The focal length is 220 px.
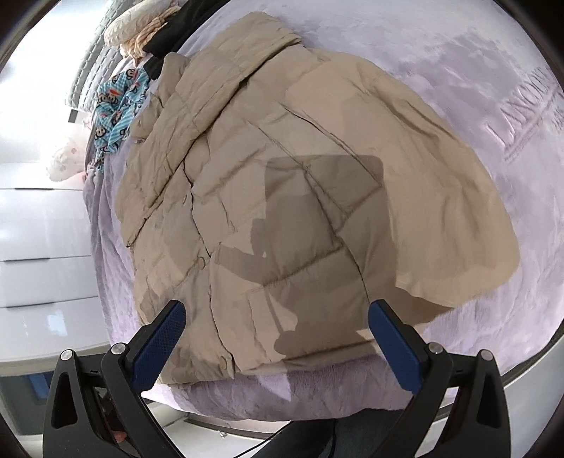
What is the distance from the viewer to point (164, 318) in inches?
3.41

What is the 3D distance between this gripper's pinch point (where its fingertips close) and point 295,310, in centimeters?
3.9

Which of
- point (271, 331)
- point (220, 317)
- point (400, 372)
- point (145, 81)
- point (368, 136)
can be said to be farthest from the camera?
point (145, 81)

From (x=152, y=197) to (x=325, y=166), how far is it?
318 millimetres

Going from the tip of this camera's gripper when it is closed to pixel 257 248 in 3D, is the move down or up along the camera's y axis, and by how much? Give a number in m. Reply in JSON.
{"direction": "up", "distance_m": 0.029}

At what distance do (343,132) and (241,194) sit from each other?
113 millimetres

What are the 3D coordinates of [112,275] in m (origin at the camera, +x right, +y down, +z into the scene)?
(-0.587, 0.128, 0.615)

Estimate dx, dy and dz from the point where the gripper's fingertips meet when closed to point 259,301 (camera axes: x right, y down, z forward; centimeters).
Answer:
(-1.4, 1.5, 5.2)

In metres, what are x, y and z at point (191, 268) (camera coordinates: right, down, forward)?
(-0.103, 0.035, 0.256)

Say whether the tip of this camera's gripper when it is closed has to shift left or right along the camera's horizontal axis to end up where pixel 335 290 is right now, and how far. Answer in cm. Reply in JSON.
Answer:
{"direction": "right", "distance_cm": 4.1}

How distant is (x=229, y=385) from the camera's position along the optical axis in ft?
0.709

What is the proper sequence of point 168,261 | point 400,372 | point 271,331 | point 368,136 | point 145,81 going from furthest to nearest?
point 145,81, point 168,261, point 271,331, point 368,136, point 400,372

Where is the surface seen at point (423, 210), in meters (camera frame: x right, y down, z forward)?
(0.094, -0.019, 0.114)

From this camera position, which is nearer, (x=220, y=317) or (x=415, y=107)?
(x=415, y=107)

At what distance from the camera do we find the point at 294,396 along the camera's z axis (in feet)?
0.558

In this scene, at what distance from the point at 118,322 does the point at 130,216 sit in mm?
495

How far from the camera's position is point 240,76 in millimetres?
203

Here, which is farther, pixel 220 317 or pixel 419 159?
pixel 220 317

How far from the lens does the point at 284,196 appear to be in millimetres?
177

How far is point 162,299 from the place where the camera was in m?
0.299

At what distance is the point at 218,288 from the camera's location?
21.5 centimetres

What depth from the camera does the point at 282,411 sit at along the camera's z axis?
180mm

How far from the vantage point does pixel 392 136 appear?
4.98 inches

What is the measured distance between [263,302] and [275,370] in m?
0.064

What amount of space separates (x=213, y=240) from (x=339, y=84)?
0.206m

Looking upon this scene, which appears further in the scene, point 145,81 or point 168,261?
point 145,81

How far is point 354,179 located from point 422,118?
2.83 inches
